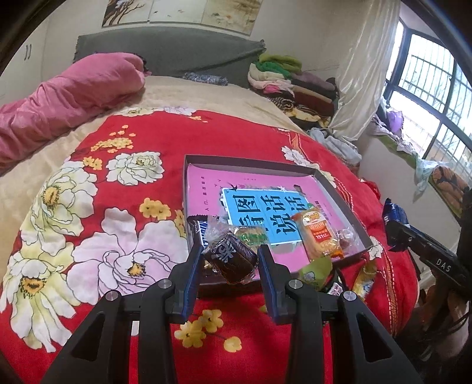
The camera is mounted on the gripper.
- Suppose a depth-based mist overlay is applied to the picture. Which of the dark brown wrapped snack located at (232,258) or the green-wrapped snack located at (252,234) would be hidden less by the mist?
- The dark brown wrapped snack
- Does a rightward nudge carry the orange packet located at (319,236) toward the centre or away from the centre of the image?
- Away from the centre
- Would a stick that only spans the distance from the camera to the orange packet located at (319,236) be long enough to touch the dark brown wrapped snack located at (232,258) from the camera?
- Yes
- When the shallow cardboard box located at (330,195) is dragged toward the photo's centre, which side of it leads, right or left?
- Left
